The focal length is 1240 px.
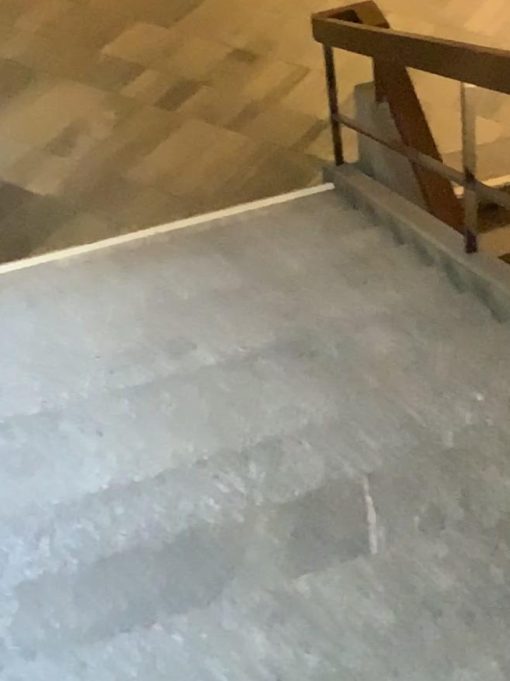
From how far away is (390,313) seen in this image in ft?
13.9

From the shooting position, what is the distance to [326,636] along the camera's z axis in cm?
254

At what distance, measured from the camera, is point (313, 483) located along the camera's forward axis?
10.4 ft

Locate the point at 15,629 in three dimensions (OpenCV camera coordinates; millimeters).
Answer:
(-506, 610, 2823)

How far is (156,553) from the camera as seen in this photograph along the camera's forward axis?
3.00m

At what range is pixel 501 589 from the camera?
8.32ft

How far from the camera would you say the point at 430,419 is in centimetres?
337

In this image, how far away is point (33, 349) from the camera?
15.3ft

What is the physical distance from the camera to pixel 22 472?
3.63m

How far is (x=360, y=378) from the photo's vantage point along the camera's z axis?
3.76m
